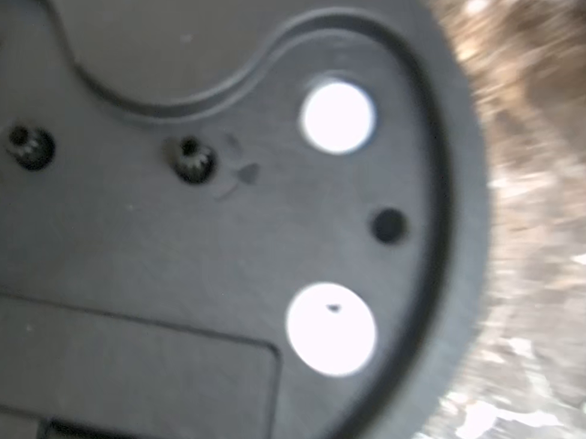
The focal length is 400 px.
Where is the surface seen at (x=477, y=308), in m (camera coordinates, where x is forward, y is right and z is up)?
(0.070, 0.027, -0.013)

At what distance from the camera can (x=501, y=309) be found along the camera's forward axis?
0.515 ft

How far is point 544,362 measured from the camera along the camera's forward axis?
156 millimetres

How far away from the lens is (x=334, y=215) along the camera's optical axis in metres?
0.070

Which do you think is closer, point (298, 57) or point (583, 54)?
point (298, 57)

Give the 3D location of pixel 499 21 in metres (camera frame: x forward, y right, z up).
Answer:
(0.203, 0.082, 0.077)

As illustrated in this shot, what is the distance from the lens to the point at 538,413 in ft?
0.488

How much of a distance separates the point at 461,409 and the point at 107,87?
0.136 metres

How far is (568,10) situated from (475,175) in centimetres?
18.3

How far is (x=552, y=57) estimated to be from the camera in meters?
0.205

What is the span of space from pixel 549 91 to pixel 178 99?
7.06 inches

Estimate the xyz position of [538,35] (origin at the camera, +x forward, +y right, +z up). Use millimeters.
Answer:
(207, 98, 71)

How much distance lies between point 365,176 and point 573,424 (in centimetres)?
13.0

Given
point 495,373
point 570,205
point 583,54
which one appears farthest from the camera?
point 583,54

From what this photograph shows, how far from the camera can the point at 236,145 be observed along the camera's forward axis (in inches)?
2.72

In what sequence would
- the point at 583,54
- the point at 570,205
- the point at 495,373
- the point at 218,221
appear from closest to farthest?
the point at 218,221 → the point at 495,373 → the point at 570,205 → the point at 583,54

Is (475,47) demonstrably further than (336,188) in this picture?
Yes

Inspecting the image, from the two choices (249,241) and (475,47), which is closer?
(249,241)

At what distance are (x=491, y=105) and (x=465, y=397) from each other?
0.350 ft

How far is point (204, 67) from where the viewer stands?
68 mm

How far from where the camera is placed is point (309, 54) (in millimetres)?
76

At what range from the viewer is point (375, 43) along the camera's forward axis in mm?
79

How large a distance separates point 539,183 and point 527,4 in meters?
0.080
